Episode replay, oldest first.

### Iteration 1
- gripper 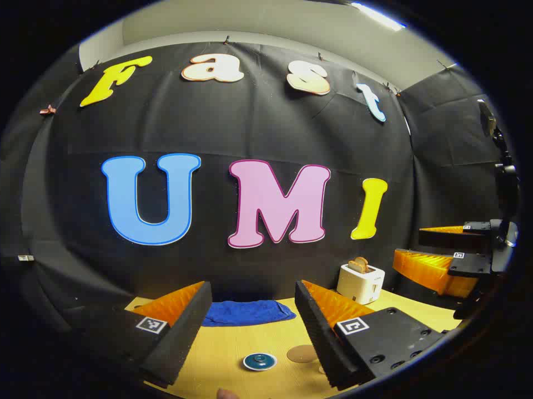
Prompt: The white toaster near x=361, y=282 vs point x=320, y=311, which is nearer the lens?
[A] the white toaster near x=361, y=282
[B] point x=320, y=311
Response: [B] point x=320, y=311

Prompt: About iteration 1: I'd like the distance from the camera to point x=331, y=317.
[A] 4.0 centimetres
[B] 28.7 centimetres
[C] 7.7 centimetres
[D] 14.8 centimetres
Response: [C] 7.7 centimetres


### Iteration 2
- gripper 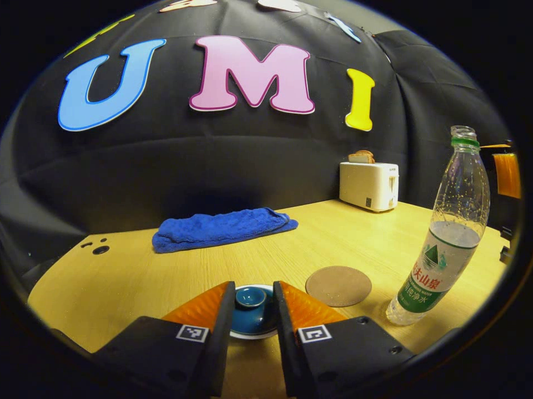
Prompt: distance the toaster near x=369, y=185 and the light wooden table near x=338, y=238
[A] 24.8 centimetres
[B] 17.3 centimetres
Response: [A] 24.8 centimetres

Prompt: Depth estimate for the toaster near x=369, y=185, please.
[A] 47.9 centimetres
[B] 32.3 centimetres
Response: [A] 47.9 centimetres


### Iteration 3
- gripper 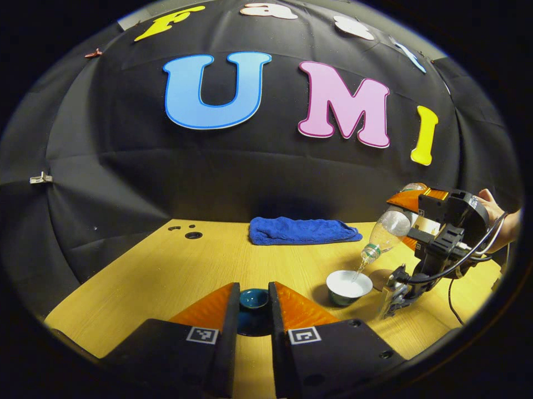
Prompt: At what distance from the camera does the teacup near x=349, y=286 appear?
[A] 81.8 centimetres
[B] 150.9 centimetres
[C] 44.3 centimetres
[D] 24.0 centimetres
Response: [D] 24.0 centimetres


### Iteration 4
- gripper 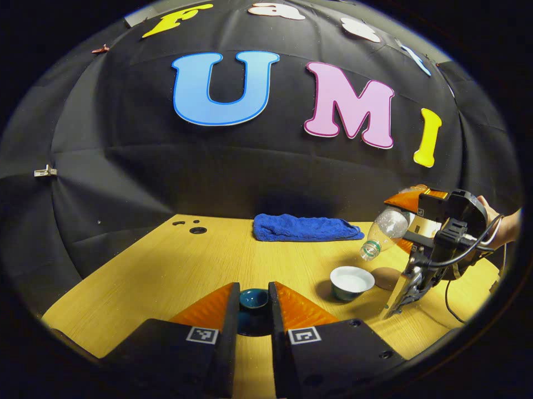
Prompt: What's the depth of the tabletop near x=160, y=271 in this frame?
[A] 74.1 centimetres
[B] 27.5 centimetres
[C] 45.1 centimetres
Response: [B] 27.5 centimetres

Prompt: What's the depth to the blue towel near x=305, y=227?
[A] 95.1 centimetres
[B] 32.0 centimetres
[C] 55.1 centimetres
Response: [C] 55.1 centimetres

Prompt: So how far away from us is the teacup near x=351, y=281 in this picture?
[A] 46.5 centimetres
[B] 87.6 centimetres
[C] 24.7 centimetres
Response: [C] 24.7 centimetres

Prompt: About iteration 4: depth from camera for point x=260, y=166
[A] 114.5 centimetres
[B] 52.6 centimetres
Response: [B] 52.6 centimetres

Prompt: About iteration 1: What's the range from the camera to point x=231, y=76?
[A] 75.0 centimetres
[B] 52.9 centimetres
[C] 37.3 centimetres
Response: [B] 52.9 centimetres

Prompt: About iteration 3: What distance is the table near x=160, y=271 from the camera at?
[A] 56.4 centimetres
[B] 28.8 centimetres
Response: [B] 28.8 centimetres

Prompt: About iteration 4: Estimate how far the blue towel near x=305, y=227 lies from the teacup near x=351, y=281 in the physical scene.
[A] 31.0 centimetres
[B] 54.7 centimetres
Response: [A] 31.0 centimetres

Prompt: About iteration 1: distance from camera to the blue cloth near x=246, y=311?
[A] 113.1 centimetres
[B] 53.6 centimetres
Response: [B] 53.6 centimetres

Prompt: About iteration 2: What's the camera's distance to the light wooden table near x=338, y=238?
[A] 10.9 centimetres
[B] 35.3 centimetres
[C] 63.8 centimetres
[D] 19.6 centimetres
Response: [B] 35.3 centimetres

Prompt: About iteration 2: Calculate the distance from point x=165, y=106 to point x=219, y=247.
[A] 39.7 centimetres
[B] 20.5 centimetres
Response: [A] 39.7 centimetres

